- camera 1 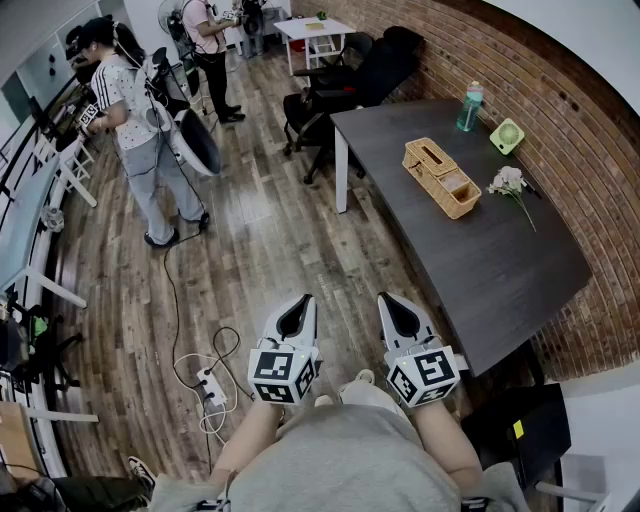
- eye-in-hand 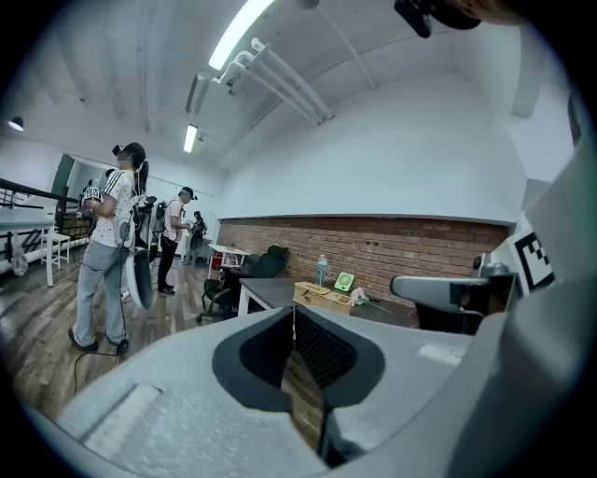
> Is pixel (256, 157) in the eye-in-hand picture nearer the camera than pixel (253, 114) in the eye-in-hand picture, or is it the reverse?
pixel (253, 114) in the eye-in-hand picture
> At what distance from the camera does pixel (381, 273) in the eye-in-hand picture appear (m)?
1.04 m
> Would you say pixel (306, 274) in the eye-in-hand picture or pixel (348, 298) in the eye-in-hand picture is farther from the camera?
pixel (306, 274) in the eye-in-hand picture
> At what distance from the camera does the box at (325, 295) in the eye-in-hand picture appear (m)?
0.71 m
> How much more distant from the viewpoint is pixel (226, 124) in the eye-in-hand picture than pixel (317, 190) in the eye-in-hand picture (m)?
0.82 m
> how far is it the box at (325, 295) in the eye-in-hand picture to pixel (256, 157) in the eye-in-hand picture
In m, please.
3.34 m
